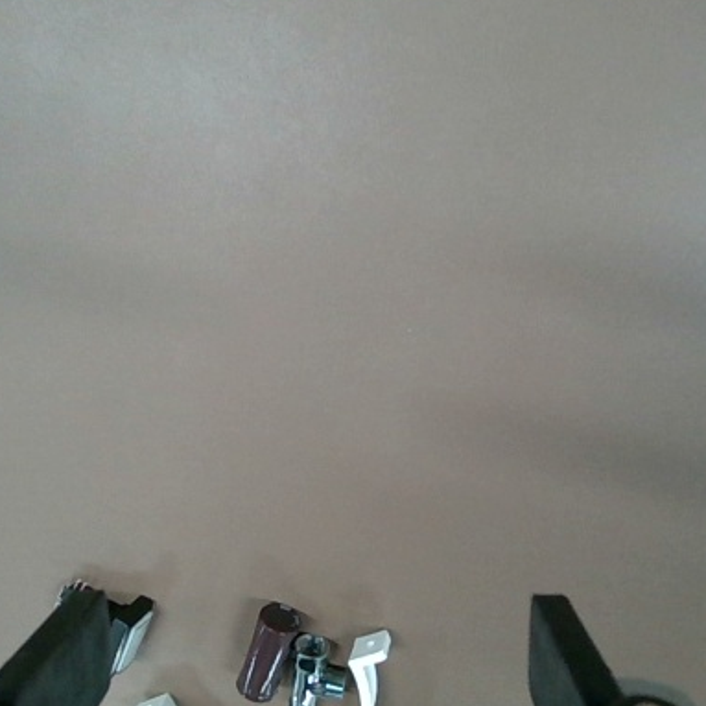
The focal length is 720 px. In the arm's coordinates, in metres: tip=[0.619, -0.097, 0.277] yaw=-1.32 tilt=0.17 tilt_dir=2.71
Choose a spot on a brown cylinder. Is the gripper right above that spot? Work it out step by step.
Brown cylinder: at (277, 623)
Where the gripper would land: (394, 366)
Error right in the picture ≈ -0.078 m
Error up in the picture ≈ -0.174 m
Picture right, in the arm's axes = (cos(yaw), sin(yaw)) = (cos(-1.32), sin(-1.32)) = (0.248, -0.969)
Picture up, in the arm's axes = (-sin(yaw), cos(yaw)) = (0.969, 0.248)
Move = error right * picture right + error up * picture up = -0.078 * (0.248, -0.969) + (-0.174) * (0.969, 0.248) = (-0.188, 0.032) m
New position = tip + move = (0.619, -0.097) + (-0.188, 0.032) = (0.431, -0.065) m
Distance to move = sqrt((-0.188)^2 + 0.032^2) = 0.191 m
Lined up (within 0.02 m)? 0.191 >= 0.02, so no
